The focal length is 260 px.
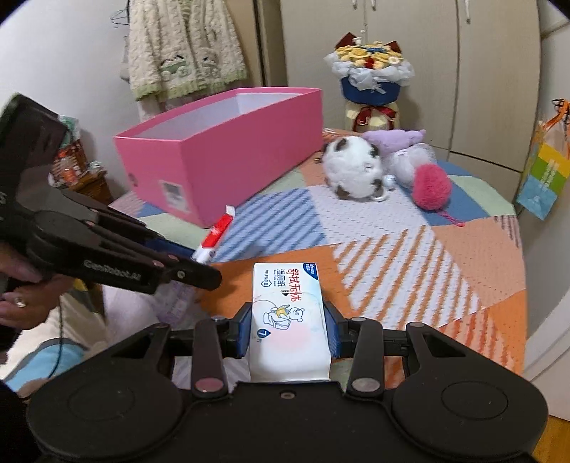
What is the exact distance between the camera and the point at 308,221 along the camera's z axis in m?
0.301

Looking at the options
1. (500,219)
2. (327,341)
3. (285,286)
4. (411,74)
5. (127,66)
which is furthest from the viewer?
(127,66)

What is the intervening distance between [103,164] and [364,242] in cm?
168.2

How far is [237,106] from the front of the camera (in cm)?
50.8

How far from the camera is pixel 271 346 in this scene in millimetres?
123

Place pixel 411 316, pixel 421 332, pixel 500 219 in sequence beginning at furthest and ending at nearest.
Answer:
pixel 500 219, pixel 411 316, pixel 421 332

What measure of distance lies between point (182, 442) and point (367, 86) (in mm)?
844

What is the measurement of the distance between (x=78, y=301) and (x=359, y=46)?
4.281ft

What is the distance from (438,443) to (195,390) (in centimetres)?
5.4

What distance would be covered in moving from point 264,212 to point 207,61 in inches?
43.44

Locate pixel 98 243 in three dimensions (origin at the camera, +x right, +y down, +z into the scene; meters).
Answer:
(-0.102, -0.003, 0.119)

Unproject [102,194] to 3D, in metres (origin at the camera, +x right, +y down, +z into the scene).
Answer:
(-0.914, -0.271, 1.071)

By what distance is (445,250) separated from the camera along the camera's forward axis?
0.814ft

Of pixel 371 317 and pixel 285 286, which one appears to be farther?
pixel 371 317

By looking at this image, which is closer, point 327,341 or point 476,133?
point 327,341

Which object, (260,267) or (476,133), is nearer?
(260,267)

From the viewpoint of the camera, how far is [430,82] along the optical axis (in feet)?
2.431

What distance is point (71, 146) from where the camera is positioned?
1.003 meters

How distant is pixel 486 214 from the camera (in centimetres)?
29.4

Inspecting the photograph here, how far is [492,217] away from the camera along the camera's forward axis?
290 millimetres

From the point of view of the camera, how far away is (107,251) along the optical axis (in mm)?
116

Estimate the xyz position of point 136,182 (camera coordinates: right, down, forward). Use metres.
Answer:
(-0.227, -0.102, 0.349)

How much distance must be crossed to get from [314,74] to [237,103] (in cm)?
63.9
